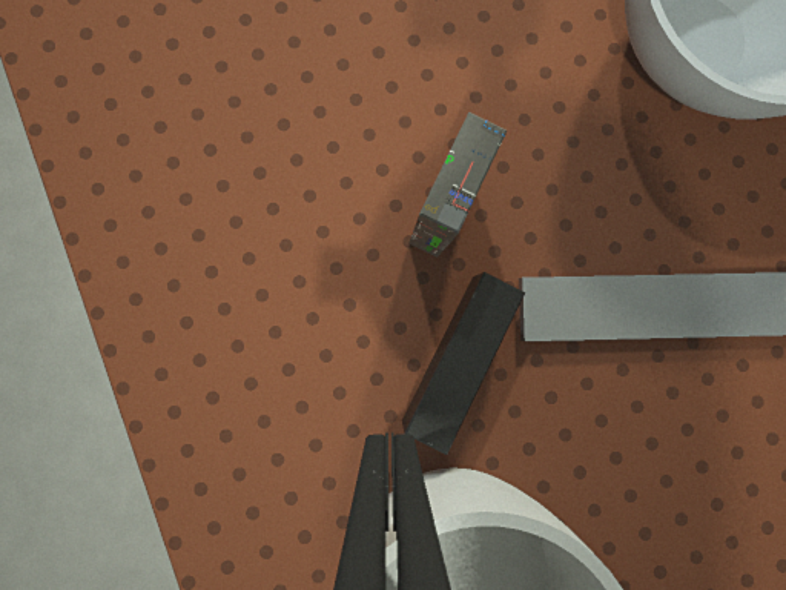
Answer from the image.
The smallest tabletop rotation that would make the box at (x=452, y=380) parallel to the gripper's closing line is 62 deg.
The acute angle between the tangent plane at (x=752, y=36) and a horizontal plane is 32 deg.
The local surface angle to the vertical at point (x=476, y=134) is 90 deg.
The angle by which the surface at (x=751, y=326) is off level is 0 deg.
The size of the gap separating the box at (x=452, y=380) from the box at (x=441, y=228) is 2.0 cm.
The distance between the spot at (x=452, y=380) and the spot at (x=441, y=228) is 6.8 cm.
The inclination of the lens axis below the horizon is 86 deg.
